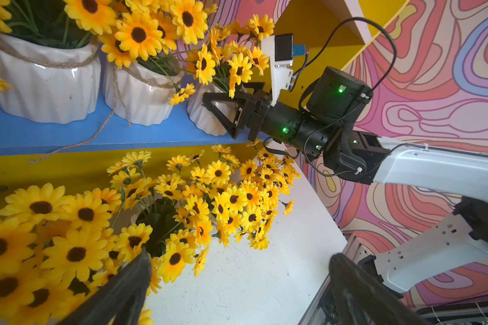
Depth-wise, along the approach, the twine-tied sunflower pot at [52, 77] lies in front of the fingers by 4 inches.
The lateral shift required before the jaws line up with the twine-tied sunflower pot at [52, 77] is 6 inches left.
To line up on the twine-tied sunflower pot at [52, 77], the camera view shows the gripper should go up.
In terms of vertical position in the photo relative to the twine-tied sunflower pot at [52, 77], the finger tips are further down.
